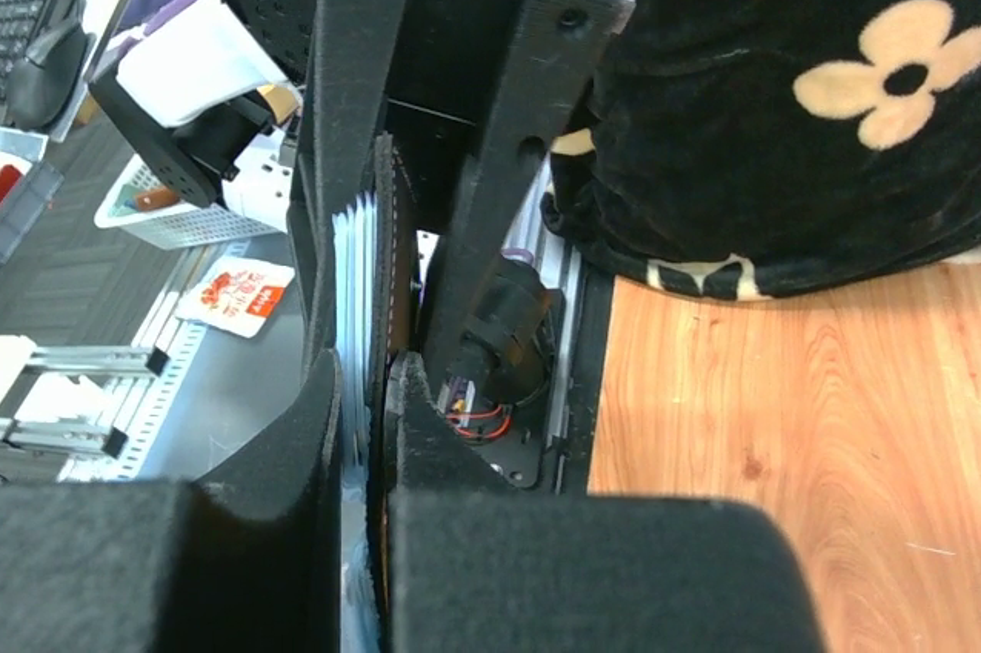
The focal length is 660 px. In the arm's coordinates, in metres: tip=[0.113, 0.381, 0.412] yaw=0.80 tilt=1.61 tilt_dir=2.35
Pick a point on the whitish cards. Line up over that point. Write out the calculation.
Whitish cards: at (354, 261)
Spot straight below the gripper: below the picture
Error right in the picture ~ 0.003 m
Error up in the picture ~ 0.013 m
Picture right, in the arm's axes = (cos(yaw), sin(yaw)) = (cos(0.80), sin(0.80)) = (0.697, 0.717)
Picture up, in the arm's axes = (-sin(yaw), cos(yaw)) = (-0.717, 0.697)
Move = error right * picture right + error up * picture up = 0.003 * (0.697, 0.717) + 0.013 * (-0.717, 0.697) = (-0.007, 0.011) m
Goal = tip + move = (0.113, 0.381) + (-0.007, 0.011) = (0.106, 0.392) m
Distance to move = sqrt((-0.007)**2 + 0.011**2) = 0.013 m
Lined up already (within 0.02 m)? 0.013 < 0.02, so yes
